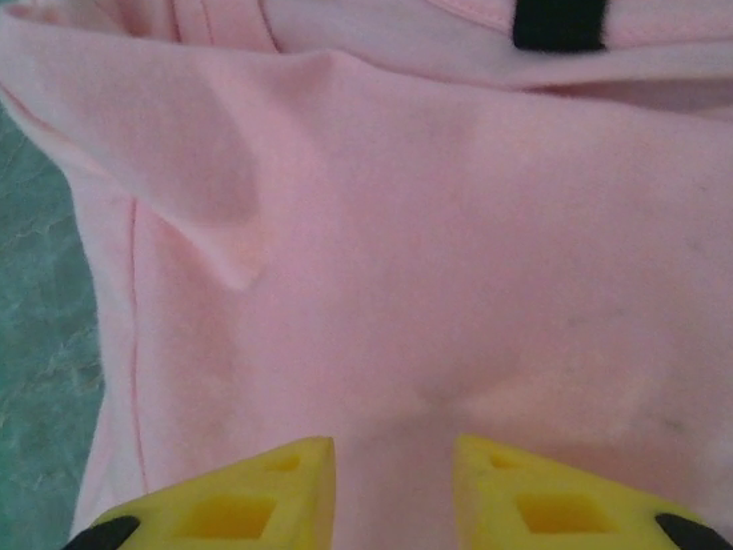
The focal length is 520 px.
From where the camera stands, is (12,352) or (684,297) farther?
(12,352)

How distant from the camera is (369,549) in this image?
116mm

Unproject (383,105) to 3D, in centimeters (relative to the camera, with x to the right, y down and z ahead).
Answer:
(0.3, -3.4, 10.4)

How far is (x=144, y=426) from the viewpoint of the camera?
13.9 centimetres

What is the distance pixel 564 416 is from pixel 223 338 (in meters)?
0.080

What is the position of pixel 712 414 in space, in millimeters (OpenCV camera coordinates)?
(58, 24, 84)

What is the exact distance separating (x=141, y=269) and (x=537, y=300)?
97mm

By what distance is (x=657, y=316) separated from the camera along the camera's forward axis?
0.289ft

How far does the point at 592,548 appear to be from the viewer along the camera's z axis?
57mm

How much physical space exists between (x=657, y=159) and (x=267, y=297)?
8.5 centimetres

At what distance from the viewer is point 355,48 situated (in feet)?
0.357

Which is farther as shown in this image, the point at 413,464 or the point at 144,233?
the point at 144,233

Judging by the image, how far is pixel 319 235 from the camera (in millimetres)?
113

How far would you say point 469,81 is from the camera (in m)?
0.098

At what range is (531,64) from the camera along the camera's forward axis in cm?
9.4

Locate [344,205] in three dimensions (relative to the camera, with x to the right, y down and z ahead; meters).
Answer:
(-0.005, -0.015, 0.110)

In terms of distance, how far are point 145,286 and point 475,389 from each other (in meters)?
0.086

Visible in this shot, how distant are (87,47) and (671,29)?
4.58 inches

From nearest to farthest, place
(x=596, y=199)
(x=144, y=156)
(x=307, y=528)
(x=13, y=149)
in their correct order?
(x=307, y=528) < (x=596, y=199) < (x=144, y=156) < (x=13, y=149)

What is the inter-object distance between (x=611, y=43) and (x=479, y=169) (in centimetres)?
3.1

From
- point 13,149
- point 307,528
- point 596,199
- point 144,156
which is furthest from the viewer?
point 13,149

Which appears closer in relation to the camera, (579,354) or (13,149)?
(579,354)

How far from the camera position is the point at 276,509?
0.222 feet
